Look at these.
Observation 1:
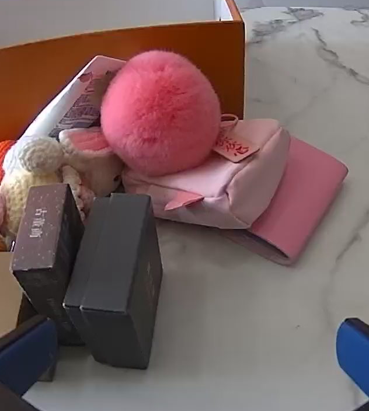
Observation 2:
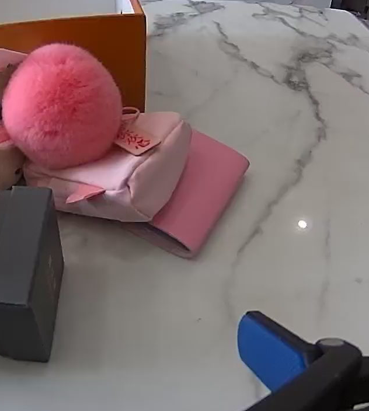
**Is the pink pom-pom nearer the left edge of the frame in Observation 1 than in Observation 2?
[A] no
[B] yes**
[A]

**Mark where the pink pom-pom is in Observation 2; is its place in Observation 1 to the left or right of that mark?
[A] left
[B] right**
[B]

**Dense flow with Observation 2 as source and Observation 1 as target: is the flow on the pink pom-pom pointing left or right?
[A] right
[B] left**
[A]

